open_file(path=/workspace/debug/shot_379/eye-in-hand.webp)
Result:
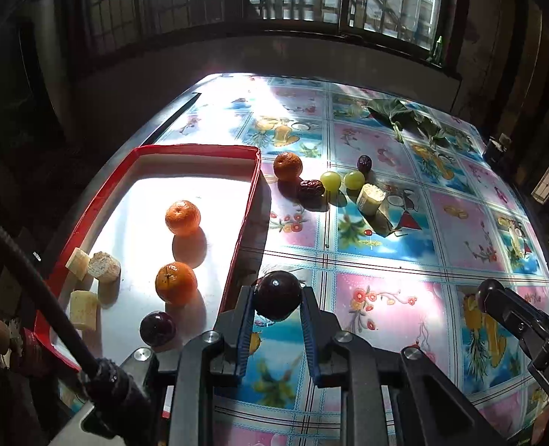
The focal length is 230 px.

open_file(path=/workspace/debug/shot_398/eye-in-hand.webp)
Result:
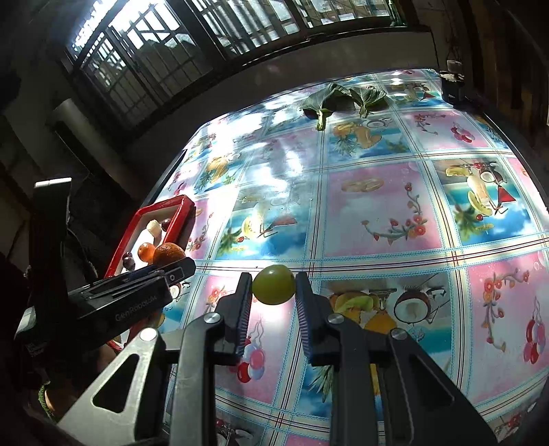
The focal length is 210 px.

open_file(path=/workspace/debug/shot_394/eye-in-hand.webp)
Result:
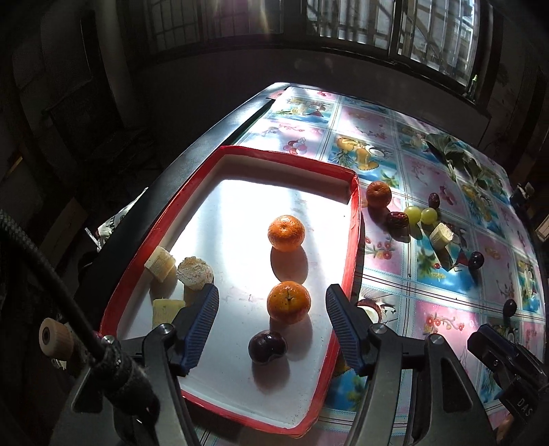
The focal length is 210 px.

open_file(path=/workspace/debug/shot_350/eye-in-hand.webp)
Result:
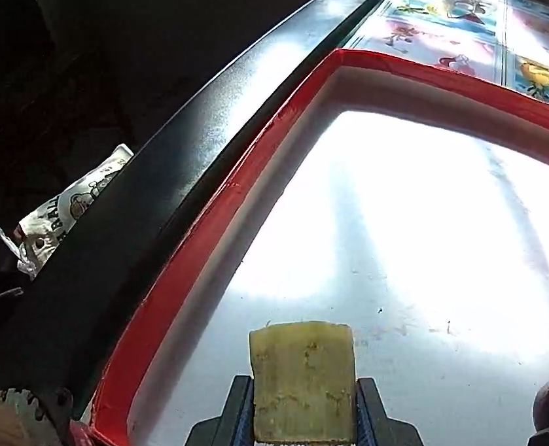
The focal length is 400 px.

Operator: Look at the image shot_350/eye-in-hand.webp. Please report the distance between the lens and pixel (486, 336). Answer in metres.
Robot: 0.164 meters
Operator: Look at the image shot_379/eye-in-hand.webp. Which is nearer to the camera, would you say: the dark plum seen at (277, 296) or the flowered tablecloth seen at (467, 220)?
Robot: the dark plum
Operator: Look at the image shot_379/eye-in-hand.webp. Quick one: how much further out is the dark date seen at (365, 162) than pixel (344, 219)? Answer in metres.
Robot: 0.039 meters
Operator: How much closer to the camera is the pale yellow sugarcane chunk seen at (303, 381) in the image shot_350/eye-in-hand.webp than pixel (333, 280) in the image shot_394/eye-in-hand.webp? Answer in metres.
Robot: 0.100 meters
